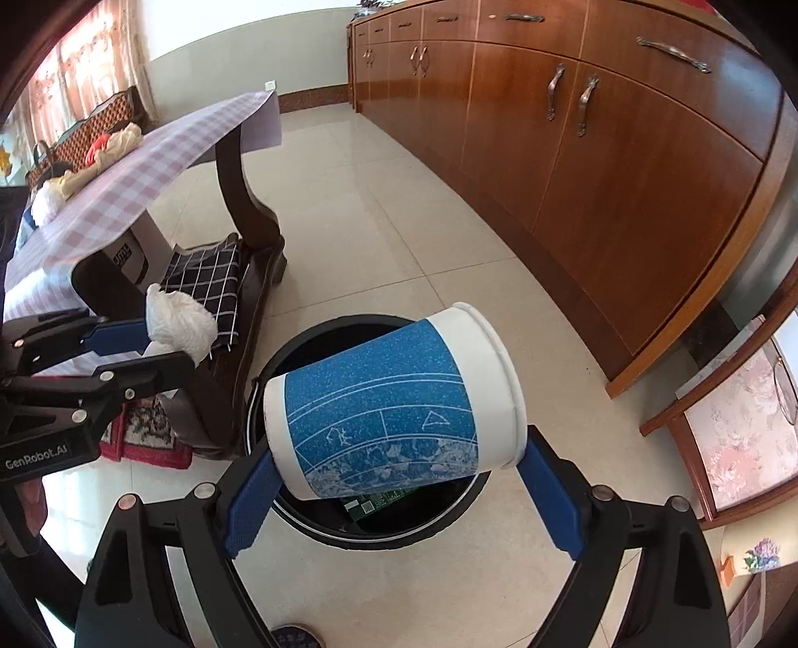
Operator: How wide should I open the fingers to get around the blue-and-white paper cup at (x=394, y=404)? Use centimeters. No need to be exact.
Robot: 6 cm
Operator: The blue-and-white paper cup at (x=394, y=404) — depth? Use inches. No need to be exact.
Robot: 4 in
